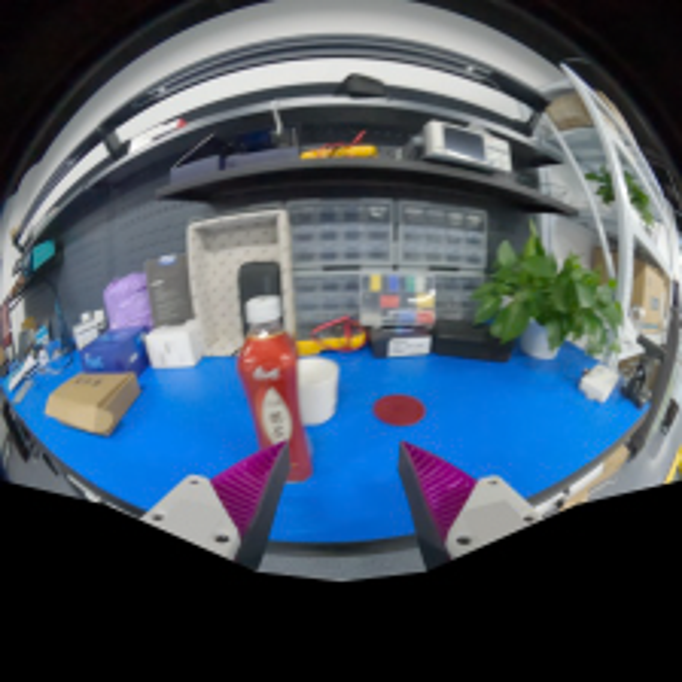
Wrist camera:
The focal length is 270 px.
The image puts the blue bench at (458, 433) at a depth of 37.7cm.
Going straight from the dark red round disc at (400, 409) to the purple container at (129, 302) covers 78.1cm.
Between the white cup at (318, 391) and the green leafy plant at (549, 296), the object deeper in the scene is the green leafy plant.
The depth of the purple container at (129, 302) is 58.9cm.
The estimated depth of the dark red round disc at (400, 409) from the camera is 44.6cm.
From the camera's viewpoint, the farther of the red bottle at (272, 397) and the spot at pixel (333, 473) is the spot at pixel (333, 473).
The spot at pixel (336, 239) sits 66.2cm from the camera.
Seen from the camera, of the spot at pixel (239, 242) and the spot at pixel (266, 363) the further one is the spot at pixel (239, 242).
